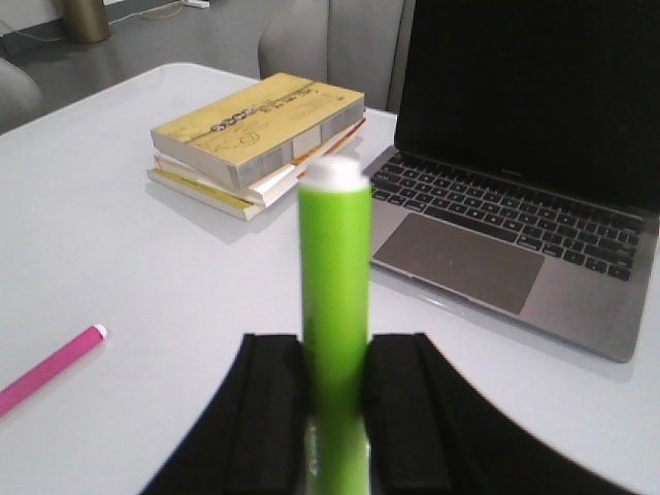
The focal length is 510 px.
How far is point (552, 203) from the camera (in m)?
0.540
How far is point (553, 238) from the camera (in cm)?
49.4
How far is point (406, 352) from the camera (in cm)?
10.5
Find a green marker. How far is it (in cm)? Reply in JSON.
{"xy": [333, 190], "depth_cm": 9.0}
